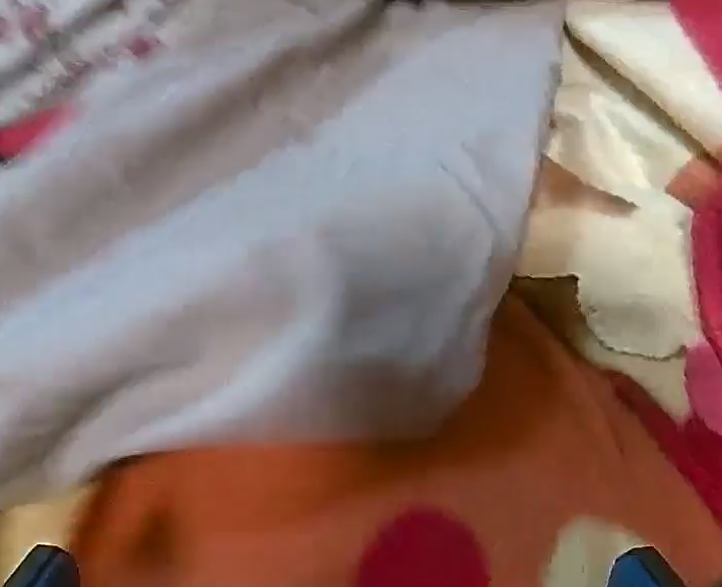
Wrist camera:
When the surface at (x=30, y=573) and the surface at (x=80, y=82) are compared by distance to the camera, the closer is the surface at (x=30, y=573).
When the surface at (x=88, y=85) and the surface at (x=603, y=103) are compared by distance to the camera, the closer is the surface at (x=603, y=103).
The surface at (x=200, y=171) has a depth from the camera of one hundred ninety-one millimetres.
